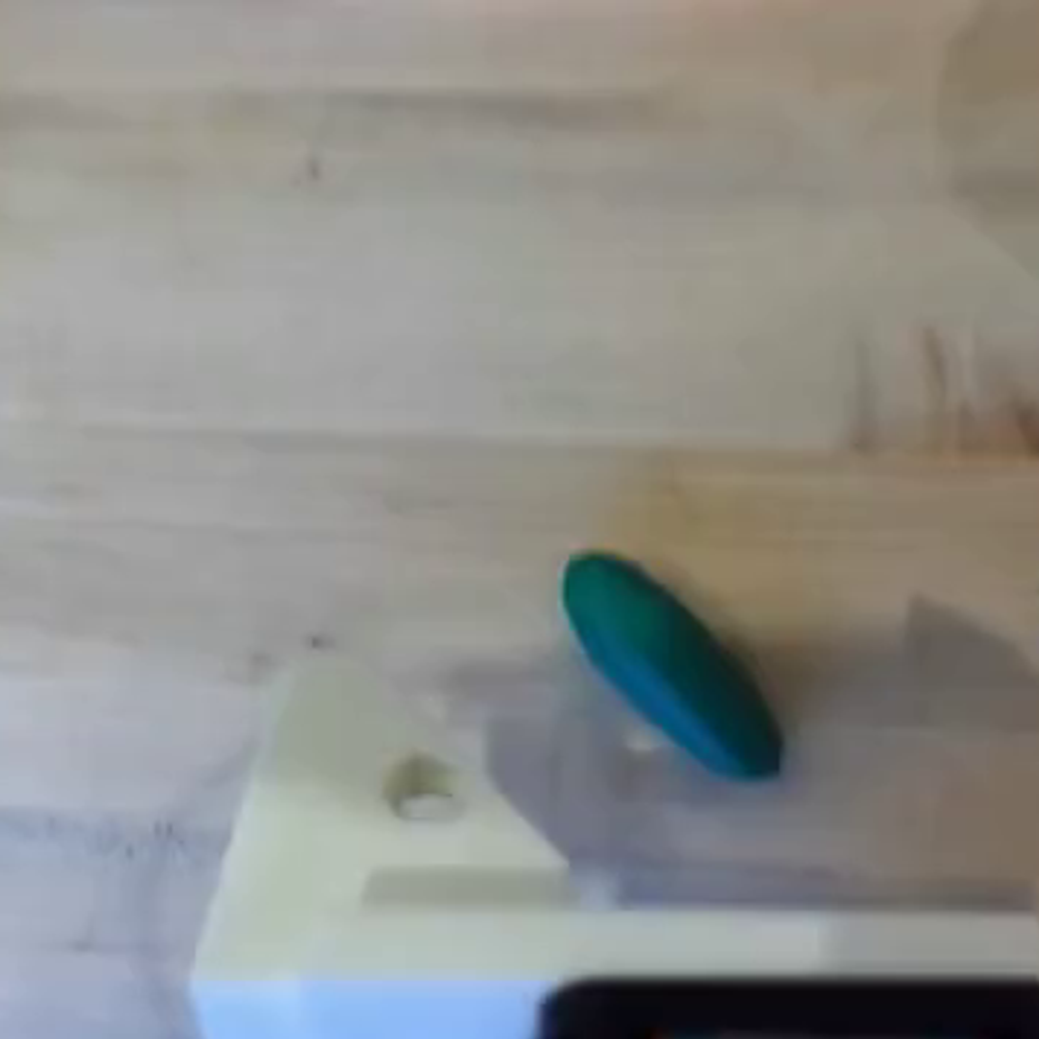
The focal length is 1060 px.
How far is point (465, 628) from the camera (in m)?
0.358
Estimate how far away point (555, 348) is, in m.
0.374
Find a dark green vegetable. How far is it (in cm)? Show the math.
Position in the image: (672, 663)
Edges: (565, 564), (775, 774)
Apparent size = √((775 − 565)² + (774 − 564)²) = 297 px
Real size ≈ 9.2 cm
Depth = focal length × real size / apparent size = 1060 × 9.2 / 297 = 32.8 cm
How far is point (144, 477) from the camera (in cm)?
38.1
